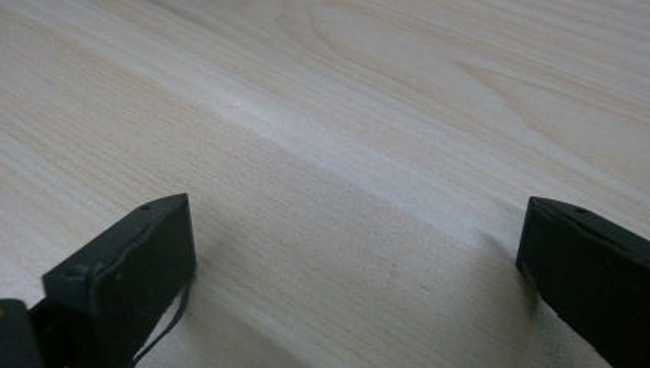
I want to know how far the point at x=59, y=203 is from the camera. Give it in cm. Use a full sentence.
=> Measured from the camera, the point at x=59, y=203 is 10.7 centimetres away.
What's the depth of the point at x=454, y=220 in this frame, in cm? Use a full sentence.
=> From the lens, the point at x=454, y=220 is about 10.4 centimetres away.
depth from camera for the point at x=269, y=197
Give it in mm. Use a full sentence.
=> From the lens, the point at x=269, y=197 is about 108 millimetres away.
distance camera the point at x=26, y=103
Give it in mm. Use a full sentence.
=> The range from the camera to the point at x=26, y=103 is 125 millimetres.
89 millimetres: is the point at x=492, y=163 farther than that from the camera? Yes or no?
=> Yes
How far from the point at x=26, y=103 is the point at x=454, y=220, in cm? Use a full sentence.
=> Between the point at x=454, y=220 and the point at x=26, y=103, the distance is 16.0 centimetres.
